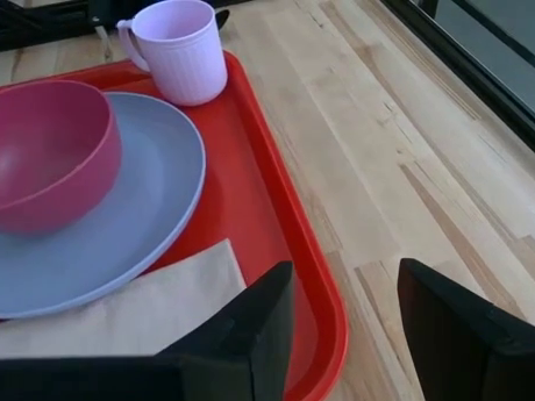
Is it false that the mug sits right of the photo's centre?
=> yes
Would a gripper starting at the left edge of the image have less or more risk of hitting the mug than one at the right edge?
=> more
